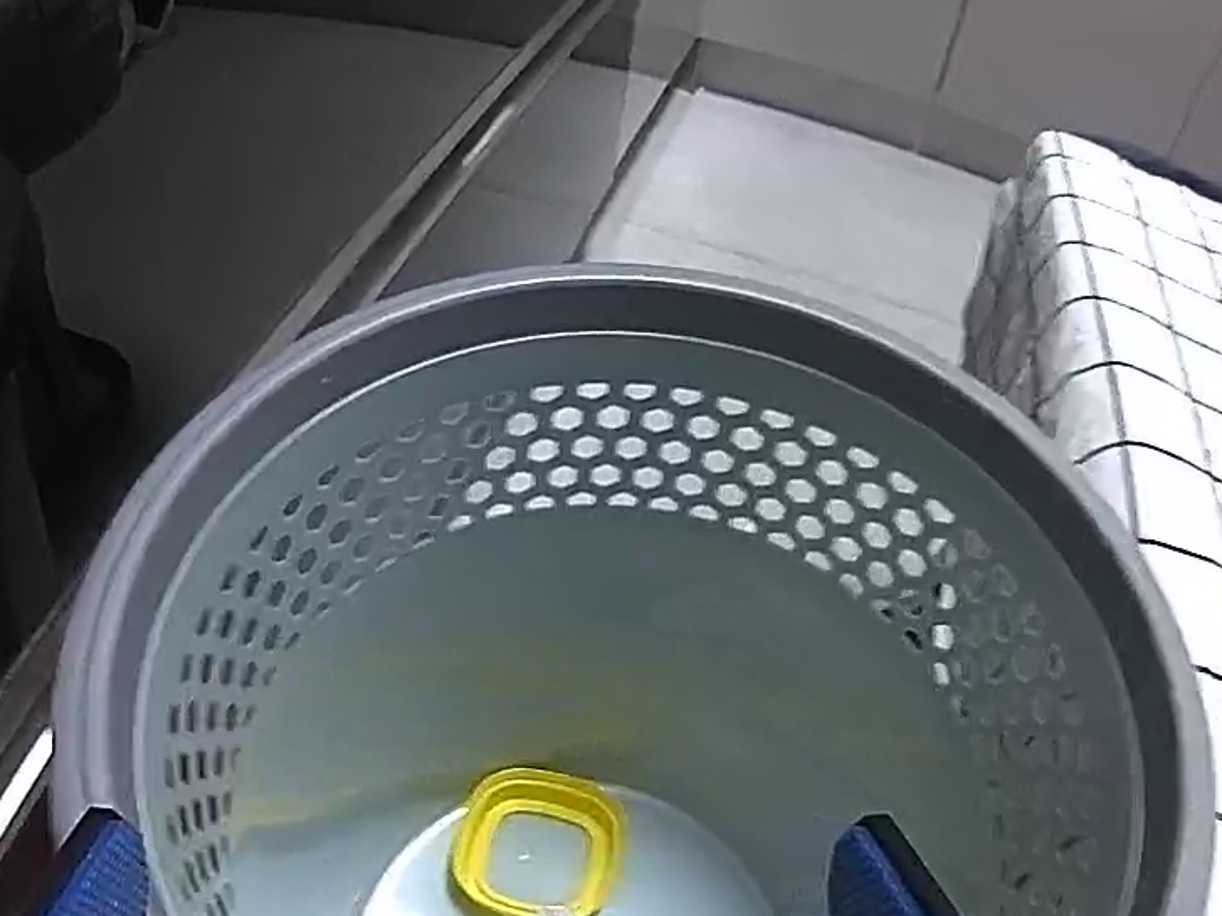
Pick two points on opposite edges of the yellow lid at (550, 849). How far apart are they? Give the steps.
True size: about 7.4 cm
Endpoints: (455, 833), (619, 861)
Size in pixels = sqrt((619 - 455)^2 + (861 - 833)^2) = 166 px
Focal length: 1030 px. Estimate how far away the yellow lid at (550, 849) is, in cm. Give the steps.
Depth = focal length * true size / size in pixels = 1030 * 7.4 / 166 = 45.9 cm
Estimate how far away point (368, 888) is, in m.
0.430
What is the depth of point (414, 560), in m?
0.338
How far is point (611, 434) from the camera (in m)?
0.327
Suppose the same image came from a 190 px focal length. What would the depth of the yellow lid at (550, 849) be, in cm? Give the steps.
Depth = focal length * true size / size in pixels = 190 * 7.4 / 166 = 8.5 cm
